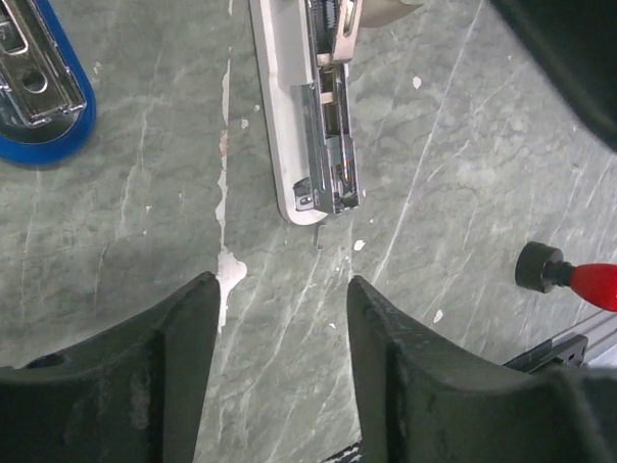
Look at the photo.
Pixel (48, 143) lies at roughly 5.2 inches from the camera.
The distance from the camera to pixel (345, 369) exceeds that to pixel (206, 358) by 5.0 inches.
Pixel (115, 355) lies at roughly 3.1 inches from the camera.
distance from pixel (86, 156) to pixel (206, 358) is roughly 3.1 inches
The nearer to the camera, of pixel (291, 194) and pixel (86, 156), is pixel (86, 156).
The straight-line distance between pixel (345, 369) and pixel (291, 194) is 4.7 inches.
